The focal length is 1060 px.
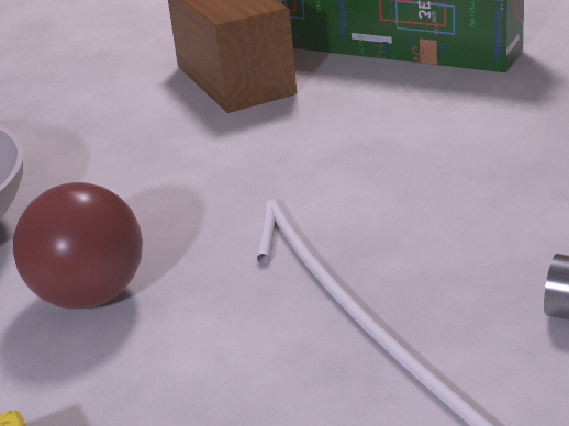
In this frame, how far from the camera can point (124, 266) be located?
464mm

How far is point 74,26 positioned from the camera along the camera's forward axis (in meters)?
0.805

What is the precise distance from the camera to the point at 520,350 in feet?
1.415

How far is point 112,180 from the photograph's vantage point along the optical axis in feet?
1.931

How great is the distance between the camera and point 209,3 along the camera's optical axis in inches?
25.70

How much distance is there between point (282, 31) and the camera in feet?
2.100

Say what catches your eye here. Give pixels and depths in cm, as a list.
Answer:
- block (233, 41): 62.9 cm
- ball (77, 245): 45.0 cm

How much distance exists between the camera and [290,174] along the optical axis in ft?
1.892

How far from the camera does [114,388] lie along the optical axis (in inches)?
17.14

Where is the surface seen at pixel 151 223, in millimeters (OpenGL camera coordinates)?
(-68, -5, -545)
